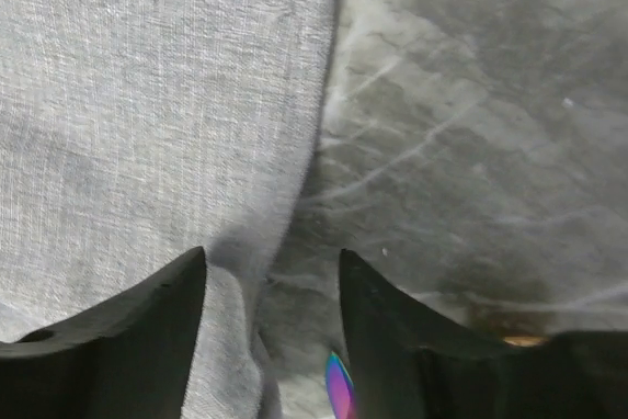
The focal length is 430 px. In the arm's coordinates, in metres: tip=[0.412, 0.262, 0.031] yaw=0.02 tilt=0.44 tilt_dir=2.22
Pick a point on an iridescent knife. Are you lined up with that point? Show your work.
Iridescent knife: at (338, 385)
Spot straight below the gripper: (277, 247)
Offset right in the picture ~ 0.027 m
Offset up in the picture ~ -0.071 m
Picture right, in the arm's axes = (cos(yaw), sin(yaw)) = (cos(0.02), sin(0.02)) = (1.000, 0.020)
Picture up, in the arm's axes = (-sin(yaw), cos(yaw)) = (-0.020, 1.000)
Move = offset right * picture right + offset up * picture up = 0.027 * (1.000, 0.020) + (-0.071) * (-0.020, 1.000) = (0.028, -0.070) m
New position = tip + move = (0.412, 0.262) + (0.028, -0.070) = (0.440, 0.192) m
Length of the move = sqrt(0.028**2 + (-0.070)**2) = 0.075 m
Lined up (within 0.02 m)? 0.075 >= 0.02, so no
